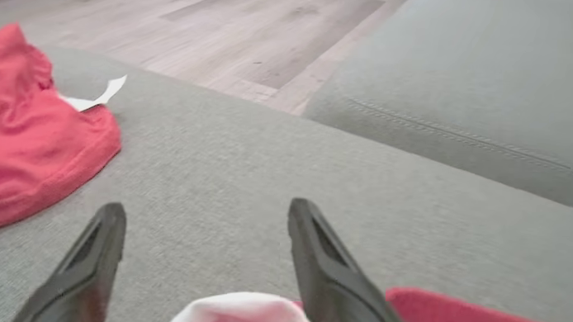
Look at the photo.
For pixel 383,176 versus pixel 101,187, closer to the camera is pixel 101,187.
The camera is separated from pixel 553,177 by 45 cm.
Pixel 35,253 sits 19 cm from the camera.
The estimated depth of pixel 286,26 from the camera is 174 cm.
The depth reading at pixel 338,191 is 28 cm.
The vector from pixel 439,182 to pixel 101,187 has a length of 23 cm.
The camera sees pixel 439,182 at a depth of 31 cm.
